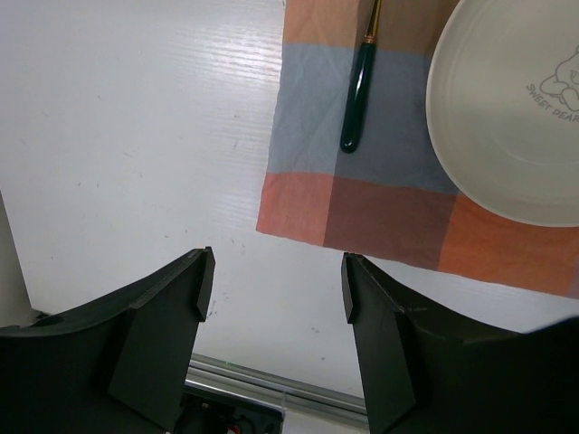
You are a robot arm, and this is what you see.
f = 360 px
**Question:** Compared with the surface at <23, 292>, is the surface at <142, 366> farther from the camera?
**Answer:** no

**Question:** how about the plate, is it farther than 4.3 inches from the camera
**Answer:** yes

**Question:** Based on this photo, what's the distance between the surface at <405, 99> and the surface at <84, 75>? (in inches)
**Answer:** 11.4 inches

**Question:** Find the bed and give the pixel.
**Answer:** not in this picture

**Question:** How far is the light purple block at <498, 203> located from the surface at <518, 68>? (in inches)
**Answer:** not in the image

